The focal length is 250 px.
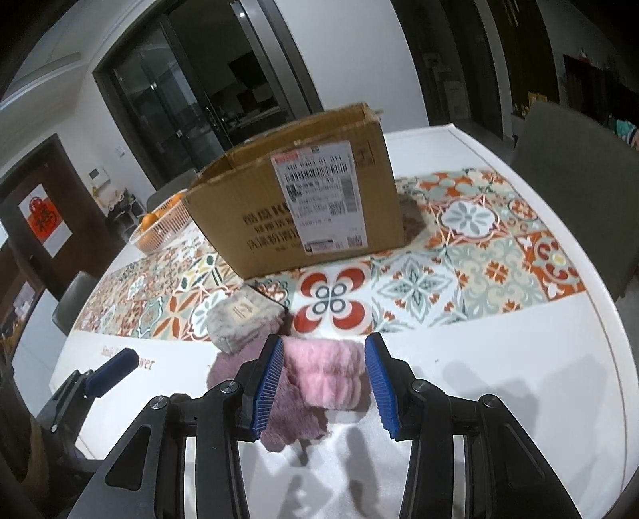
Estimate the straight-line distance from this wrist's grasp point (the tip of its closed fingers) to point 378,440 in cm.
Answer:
10.0

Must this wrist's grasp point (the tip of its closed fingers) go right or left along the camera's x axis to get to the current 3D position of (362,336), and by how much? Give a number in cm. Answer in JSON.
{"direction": "right", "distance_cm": 3.5}

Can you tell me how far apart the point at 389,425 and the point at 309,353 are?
0.103m

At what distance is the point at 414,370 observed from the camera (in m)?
0.181

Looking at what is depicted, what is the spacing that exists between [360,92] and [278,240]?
1313mm

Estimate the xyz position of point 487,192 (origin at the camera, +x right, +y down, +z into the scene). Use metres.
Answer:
(0.245, -0.124, 0.294)

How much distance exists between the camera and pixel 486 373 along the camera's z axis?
0.503ft

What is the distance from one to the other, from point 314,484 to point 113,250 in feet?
8.394

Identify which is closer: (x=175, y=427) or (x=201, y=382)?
(x=175, y=427)

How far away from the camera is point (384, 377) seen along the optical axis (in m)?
0.086

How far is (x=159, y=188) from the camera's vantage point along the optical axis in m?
1.717

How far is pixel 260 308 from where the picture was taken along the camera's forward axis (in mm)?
265

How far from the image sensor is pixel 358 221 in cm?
25.4

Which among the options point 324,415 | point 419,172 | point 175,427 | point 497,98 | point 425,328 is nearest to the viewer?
point 175,427

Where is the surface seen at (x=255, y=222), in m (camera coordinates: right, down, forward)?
(-0.076, -0.058, 0.264)

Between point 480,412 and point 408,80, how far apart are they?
1532mm

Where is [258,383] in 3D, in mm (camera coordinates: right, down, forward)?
(-24, 40, 83)

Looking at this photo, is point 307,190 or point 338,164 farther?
point 307,190

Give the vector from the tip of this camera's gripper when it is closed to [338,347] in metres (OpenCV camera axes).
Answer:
(0.010, 0.015, 0.040)

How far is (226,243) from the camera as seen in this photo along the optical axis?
28.8 cm

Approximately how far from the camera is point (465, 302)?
20.4 centimetres

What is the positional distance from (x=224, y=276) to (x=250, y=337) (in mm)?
178

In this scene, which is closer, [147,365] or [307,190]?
[307,190]

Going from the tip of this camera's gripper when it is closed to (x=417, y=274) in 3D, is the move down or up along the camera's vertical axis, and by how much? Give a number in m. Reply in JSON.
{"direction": "up", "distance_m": 0.038}

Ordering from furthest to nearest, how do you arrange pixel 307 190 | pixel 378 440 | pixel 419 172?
1. pixel 419 172
2. pixel 307 190
3. pixel 378 440

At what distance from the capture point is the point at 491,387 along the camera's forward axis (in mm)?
144

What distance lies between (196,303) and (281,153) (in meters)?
0.270
